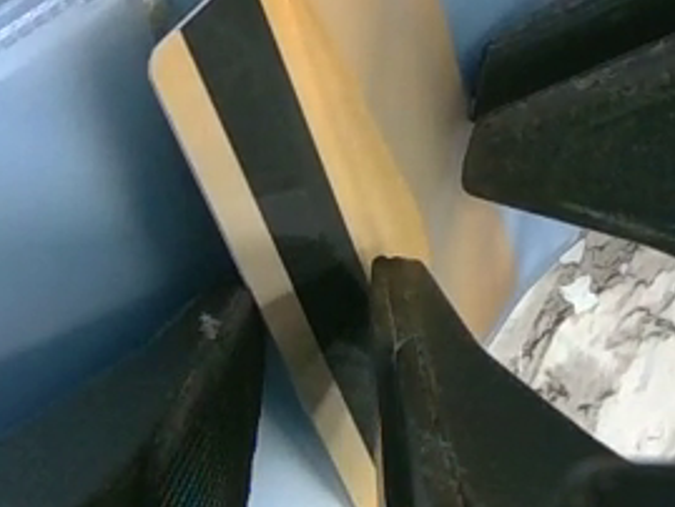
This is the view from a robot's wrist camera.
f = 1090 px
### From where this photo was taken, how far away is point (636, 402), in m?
about 0.243 metres

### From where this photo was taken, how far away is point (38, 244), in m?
about 0.126 metres

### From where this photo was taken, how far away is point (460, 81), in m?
about 0.166 metres

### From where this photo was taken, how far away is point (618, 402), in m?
about 0.238 metres

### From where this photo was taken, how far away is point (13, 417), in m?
about 0.129 metres

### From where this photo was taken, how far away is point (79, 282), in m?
about 0.131 metres

